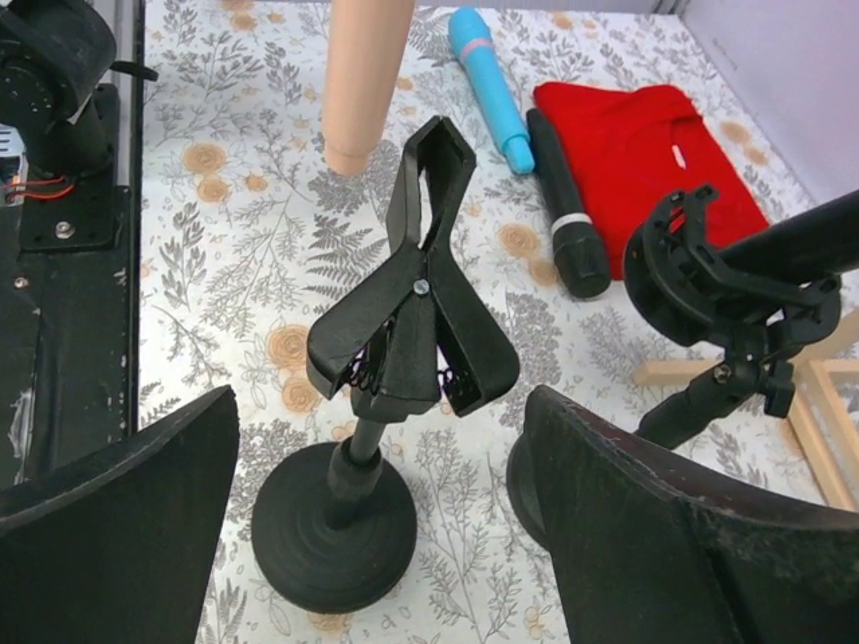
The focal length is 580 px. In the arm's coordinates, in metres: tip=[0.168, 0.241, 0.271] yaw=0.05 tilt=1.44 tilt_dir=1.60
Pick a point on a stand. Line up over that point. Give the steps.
Stand: at (427, 322)
Where the gripper would land: (380, 399)
Offset right in the picture ≈ 0.010 m
Offset up in the picture ≈ 0.012 m
Picture right, in the arm's axes = (cos(yaw), sin(yaw)) = (cos(0.05), sin(0.05)) = (0.999, 0.050)
Picture up, in the arm's axes = (-sin(yaw), cos(yaw)) = (-0.050, 0.999)
Move = offset right × picture right + offset up × picture up = 0.010 × (0.999, 0.050) + 0.012 × (-0.050, 0.999) = (0.009, 0.012) m
New position = tip + move = (0.168, 0.241) + (0.009, 0.012) = (0.177, 0.253) m
Length of the move = √(0.009² + 0.012²) = 0.015 m
Lined up already (within 0.02 m)? 0.015 < 0.02, so yes
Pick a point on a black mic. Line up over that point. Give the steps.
Black mic: at (577, 244)
Where the gripper would land: (380, 399)
Offset right in the picture ≈ 0.199 m
Offset up in the picture ≈ 0.260 m
Picture right, in the arm's axes = (cos(yaw), sin(yaw)) = (cos(0.05), sin(0.05)) = (0.999, 0.050)
Picture up, in the arm's axes = (-sin(yaw), cos(yaw)) = (-0.050, 0.999)
Move = offset right × picture right + offset up × picture up = 0.199 × (0.999, 0.050) + 0.260 × (-0.050, 0.999) = (0.186, 0.270) m
New position = tip + move = (0.168, 0.241) + (0.186, 0.270) = (0.354, 0.511) m
Length of the move = √(0.186² + 0.270²) = 0.328 m
Lined up already (within 0.02 m)? 0.328 ≥ 0.02, so no
